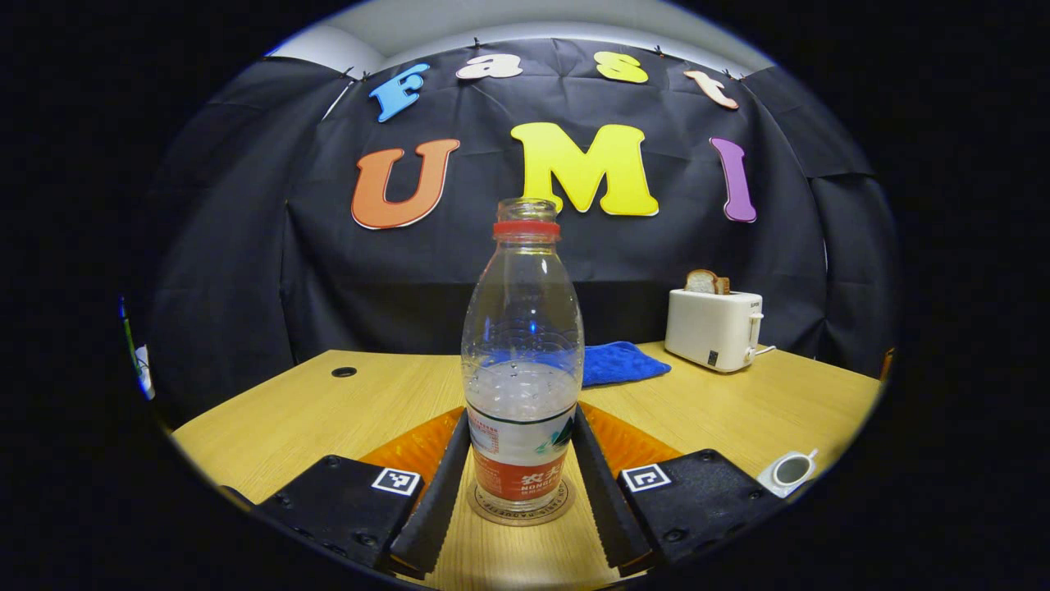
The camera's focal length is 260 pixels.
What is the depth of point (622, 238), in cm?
52.8
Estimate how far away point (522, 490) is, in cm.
10.6
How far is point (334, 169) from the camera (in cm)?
52.2
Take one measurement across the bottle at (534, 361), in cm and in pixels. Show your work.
Actual span ~ 5.3 cm
Endpoints: (462, 361), (583, 361)
Apparent span = 583 - 462 = 121 px
